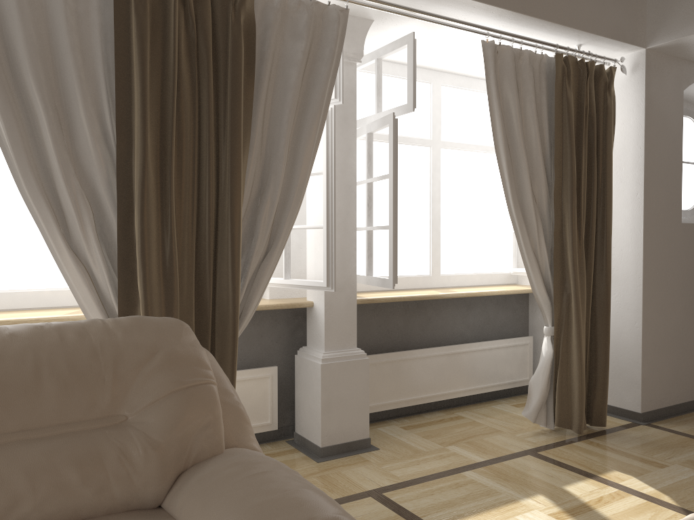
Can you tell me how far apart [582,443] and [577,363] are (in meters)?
0.44

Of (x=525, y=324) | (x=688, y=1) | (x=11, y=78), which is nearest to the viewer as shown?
(x=11, y=78)

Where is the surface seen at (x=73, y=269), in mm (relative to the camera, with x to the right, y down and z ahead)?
(-997, 36, 2192)

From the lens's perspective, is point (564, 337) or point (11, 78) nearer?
point (11, 78)

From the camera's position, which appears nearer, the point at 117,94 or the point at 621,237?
the point at 117,94

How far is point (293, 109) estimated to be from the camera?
2.61m

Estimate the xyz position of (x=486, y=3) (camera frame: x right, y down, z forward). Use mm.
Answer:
(689, -1269, 2973)

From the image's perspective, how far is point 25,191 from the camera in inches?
83.9

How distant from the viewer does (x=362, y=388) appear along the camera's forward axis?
10.6ft

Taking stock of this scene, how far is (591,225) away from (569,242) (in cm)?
30

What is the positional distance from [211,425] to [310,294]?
5.56 feet

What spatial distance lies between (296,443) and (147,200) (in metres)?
1.75

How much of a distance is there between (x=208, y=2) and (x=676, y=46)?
2830 millimetres

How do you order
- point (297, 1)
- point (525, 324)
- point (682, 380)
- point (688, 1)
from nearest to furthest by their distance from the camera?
point (297, 1), point (688, 1), point (682, 380), point (525, 324)

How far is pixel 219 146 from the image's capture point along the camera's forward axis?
7.95ft

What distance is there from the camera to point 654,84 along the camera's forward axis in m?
3.71

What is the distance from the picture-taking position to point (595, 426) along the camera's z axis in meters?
3.61

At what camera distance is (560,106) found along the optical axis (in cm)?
344

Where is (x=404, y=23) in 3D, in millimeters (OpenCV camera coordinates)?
(312, -1275, 3234)

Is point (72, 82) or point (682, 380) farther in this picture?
point (682, 380)

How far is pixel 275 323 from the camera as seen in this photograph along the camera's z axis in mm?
3408

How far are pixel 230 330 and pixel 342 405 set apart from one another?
1016 millimetres

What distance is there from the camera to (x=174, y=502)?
1.48 metres
